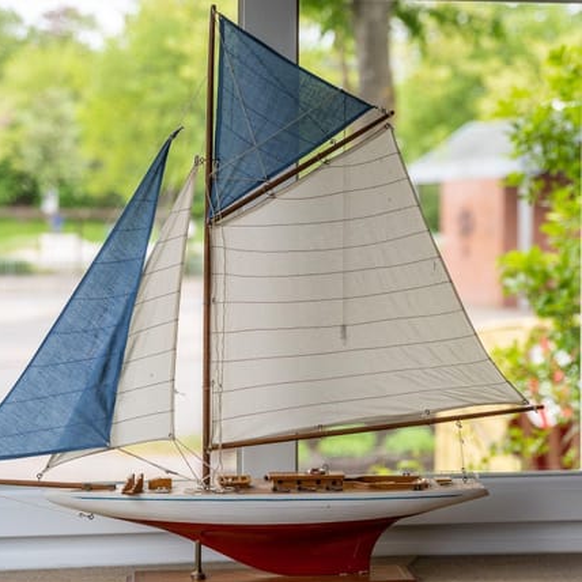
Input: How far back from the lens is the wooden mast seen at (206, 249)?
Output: 181.2 cm
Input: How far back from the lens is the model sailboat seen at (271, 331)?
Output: 183.1 cm
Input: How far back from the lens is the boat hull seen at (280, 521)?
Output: 176.9 cm
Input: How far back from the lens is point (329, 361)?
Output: 183.5 cm
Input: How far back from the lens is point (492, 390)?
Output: 184.9 cm
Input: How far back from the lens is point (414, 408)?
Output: 183.5 cm
